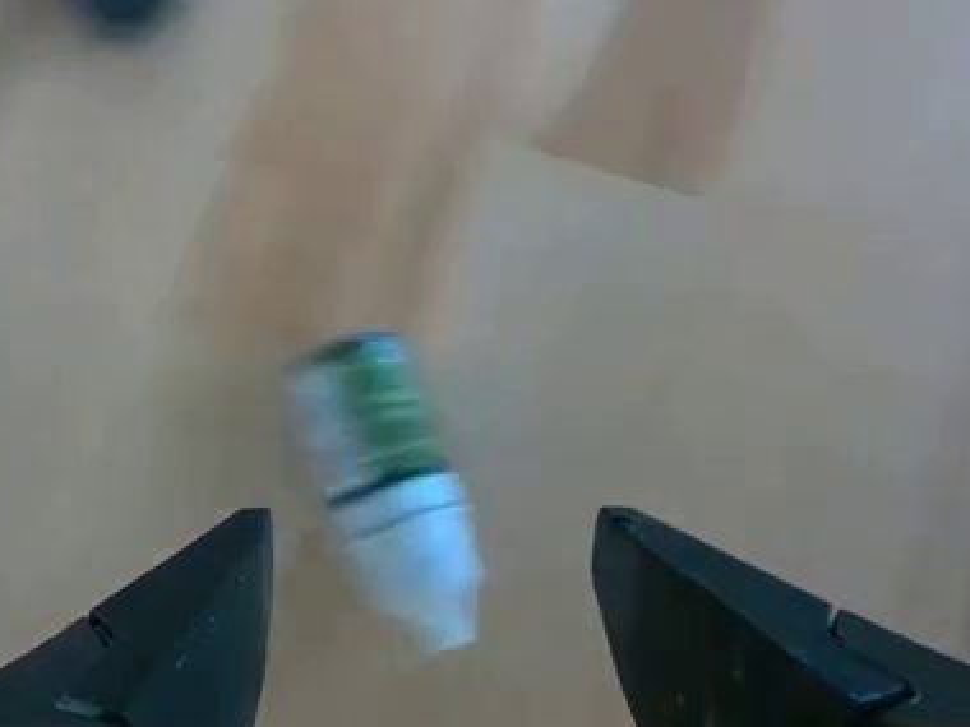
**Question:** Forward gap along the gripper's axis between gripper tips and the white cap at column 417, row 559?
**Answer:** 0.012 metres

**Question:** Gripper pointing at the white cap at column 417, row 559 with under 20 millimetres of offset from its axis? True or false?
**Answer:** True

